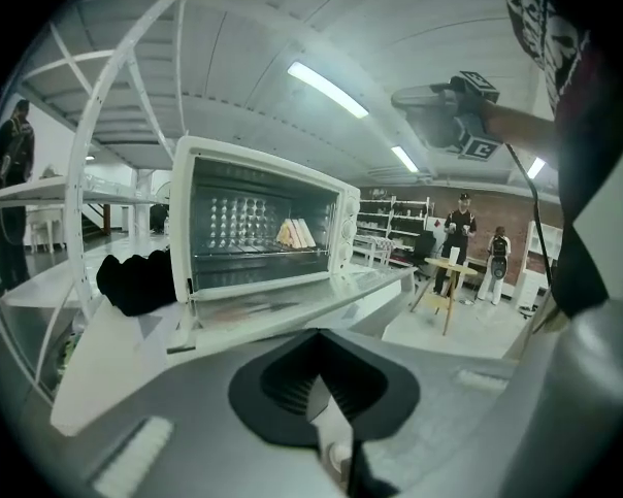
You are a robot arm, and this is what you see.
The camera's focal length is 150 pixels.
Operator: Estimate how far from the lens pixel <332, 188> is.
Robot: ~360 mm
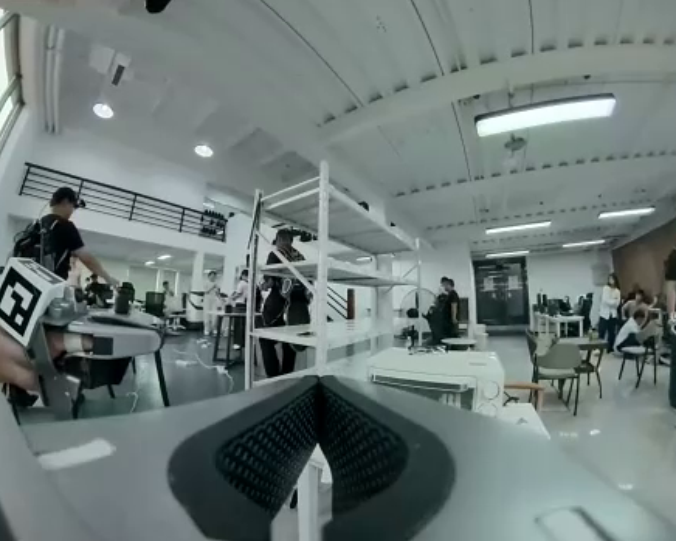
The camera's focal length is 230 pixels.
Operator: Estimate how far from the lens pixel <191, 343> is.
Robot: ~3951 mm
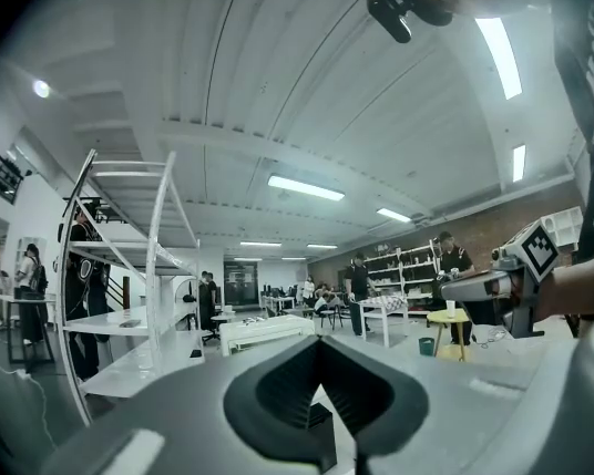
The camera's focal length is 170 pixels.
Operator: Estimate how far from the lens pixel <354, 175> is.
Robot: ~2518 mm
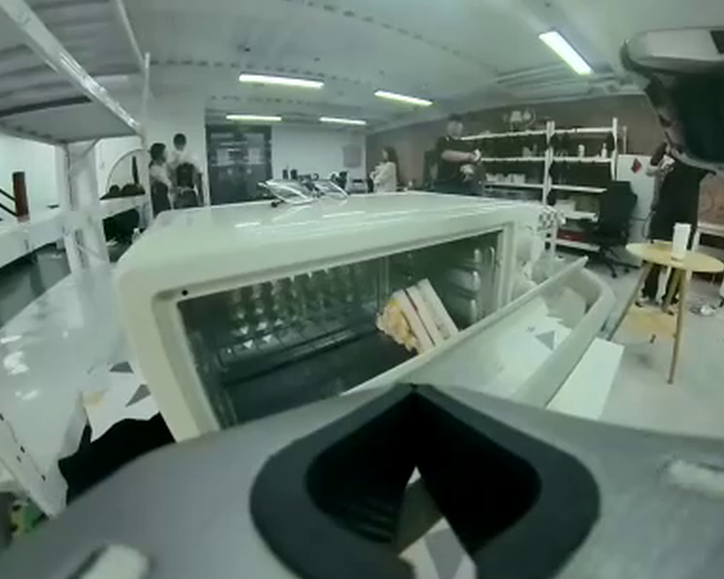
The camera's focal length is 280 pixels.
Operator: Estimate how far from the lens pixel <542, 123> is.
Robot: ~3386 mm
